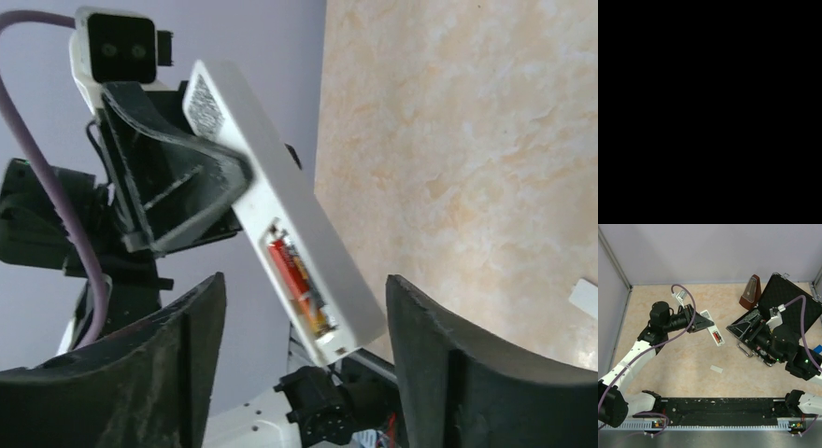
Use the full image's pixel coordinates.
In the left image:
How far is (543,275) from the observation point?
365 millimetres

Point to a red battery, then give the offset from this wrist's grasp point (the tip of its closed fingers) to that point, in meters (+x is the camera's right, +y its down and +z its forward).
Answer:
[297,278], offset (-0.003, 0.000, 0.012)

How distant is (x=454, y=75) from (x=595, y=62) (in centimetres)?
16.5

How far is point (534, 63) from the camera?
385 mm

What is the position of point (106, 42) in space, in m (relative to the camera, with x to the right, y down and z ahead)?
(-0.116, -0.110, 0.249)

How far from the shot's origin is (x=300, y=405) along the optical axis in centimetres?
47.9

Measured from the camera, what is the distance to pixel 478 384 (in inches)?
2.64

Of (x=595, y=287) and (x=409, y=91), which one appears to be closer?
(x=595, y=287)

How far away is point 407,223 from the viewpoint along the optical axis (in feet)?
1.777

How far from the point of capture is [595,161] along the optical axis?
13.03 inches

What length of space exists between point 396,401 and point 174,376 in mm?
507

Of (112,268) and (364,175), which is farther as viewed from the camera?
(364,175)

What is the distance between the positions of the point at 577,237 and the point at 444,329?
1.068 ft

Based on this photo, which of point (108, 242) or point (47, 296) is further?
point (47, 296)

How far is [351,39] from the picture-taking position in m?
0.691

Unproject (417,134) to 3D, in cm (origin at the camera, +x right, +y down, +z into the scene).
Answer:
(15.9, -11.9, 53.1)

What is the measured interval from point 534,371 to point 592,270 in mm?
336

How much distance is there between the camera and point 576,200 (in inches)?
13.45
